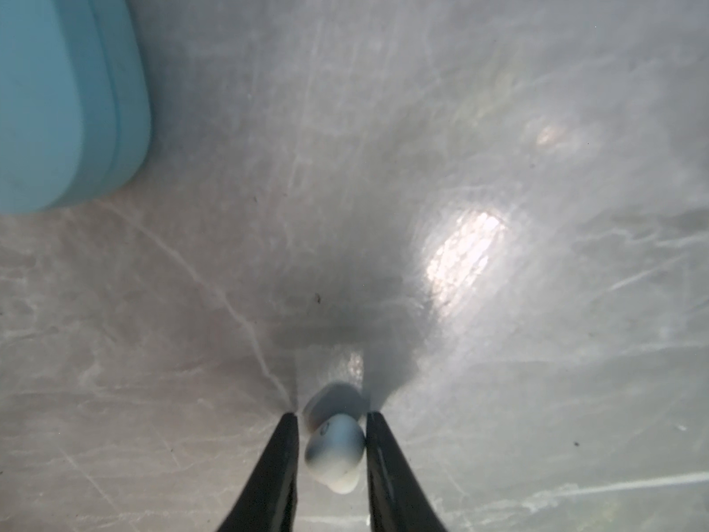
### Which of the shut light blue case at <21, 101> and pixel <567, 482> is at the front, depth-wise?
the shut light blue case at <21, 101>

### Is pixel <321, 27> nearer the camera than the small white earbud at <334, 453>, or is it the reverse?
Pixel <321, 27> is closest.

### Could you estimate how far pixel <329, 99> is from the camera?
It's roughly 6.9 cm from the lens.

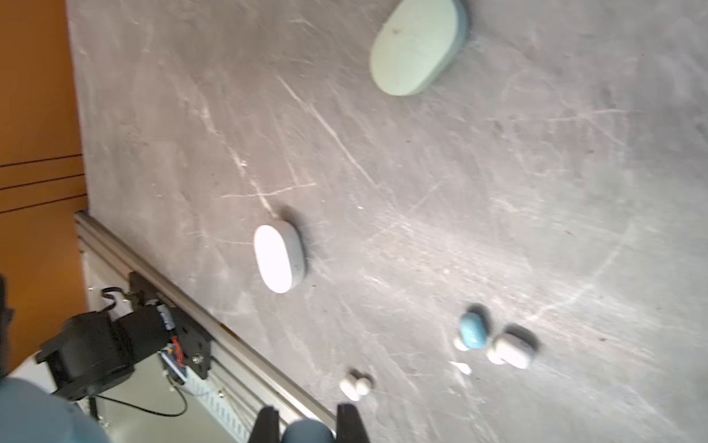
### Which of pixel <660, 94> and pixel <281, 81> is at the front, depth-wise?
pixel <660, 94>

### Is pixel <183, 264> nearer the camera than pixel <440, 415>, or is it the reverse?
Pixel <440, 415> is closest.

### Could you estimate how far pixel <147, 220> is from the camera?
It's roughly 51.3 cm from the lens.

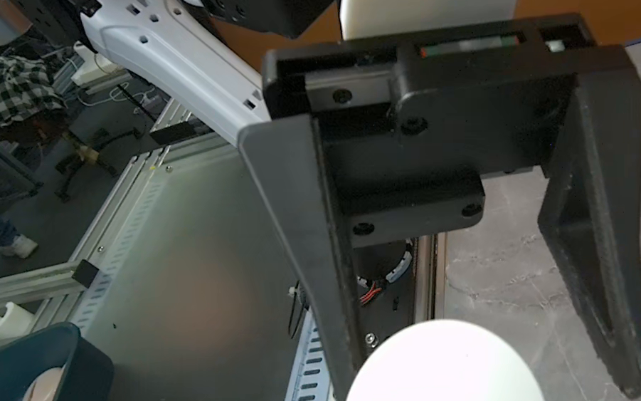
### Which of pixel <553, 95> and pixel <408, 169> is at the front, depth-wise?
pixel <553, 95>

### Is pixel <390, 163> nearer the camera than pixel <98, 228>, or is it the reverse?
Pixel <390, 163> is closest.

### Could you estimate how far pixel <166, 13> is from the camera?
It's roughly 41.7 cm from the lens.

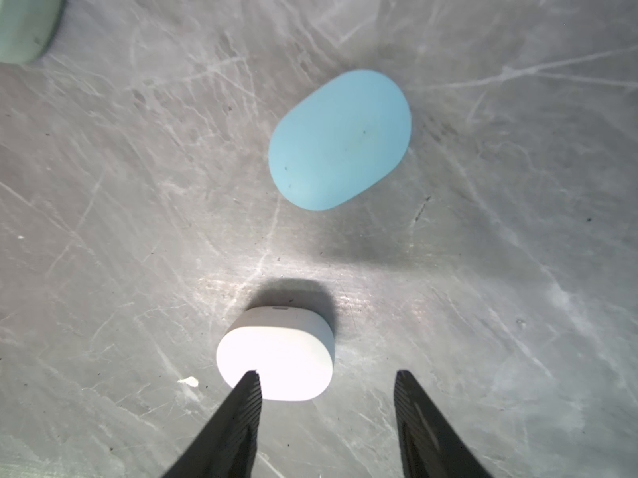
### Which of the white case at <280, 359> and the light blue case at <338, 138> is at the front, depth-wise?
the light blue case

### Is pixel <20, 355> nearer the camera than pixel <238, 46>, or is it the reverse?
Pixel <238, 46> is closest.

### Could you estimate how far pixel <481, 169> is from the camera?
It's roughly 12.2 cm from the lens.

